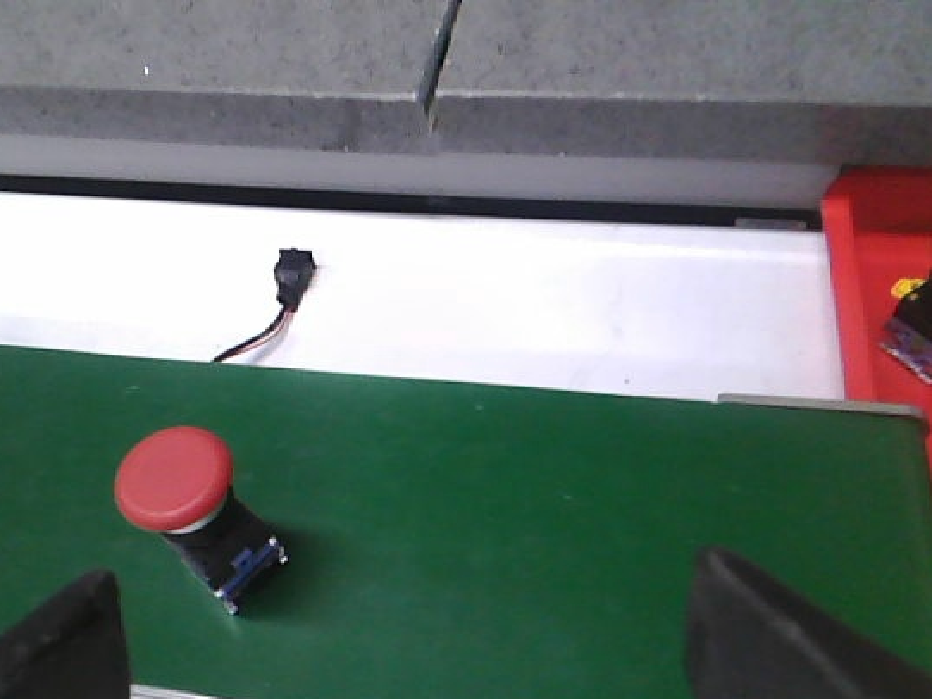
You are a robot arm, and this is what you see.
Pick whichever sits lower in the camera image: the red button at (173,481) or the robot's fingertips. the robot's fingertips
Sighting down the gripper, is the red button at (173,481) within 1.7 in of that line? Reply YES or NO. NO
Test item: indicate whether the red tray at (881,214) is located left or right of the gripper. right
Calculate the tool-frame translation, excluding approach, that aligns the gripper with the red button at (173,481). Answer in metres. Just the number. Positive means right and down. [-0.07, 0.05]
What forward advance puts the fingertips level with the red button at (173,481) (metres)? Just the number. 0.14
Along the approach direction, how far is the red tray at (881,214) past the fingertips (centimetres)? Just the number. 37
